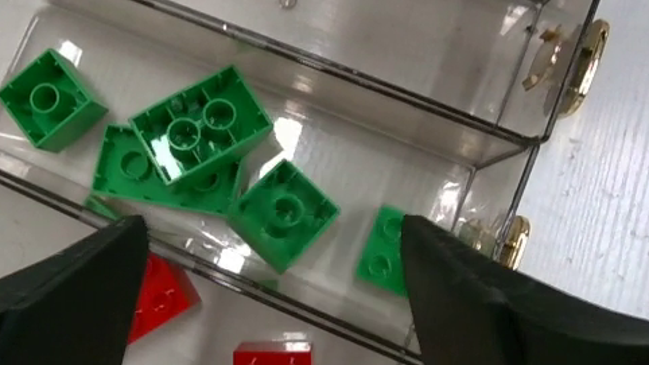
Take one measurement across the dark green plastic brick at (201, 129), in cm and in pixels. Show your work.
True size ≈ 5.0 cm
Endpoints: (150, 157), (257, 99)
Size in pixels = √((257 - 150)² + (157 - 99)²) = 122 px
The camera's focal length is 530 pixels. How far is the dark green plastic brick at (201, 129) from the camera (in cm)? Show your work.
Distance from the camera = focal length · true size / size in pixels = 530 · 5.0 / 122 = 21.7 cm
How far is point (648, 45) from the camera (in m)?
0.232
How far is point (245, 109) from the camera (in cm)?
21.9
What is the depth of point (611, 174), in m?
0.227
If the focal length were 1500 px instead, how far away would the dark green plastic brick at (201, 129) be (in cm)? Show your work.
Distance from the camera = focal length · true size / size in pixels = 1500 · 5.0 / 122 = 61.5 cm
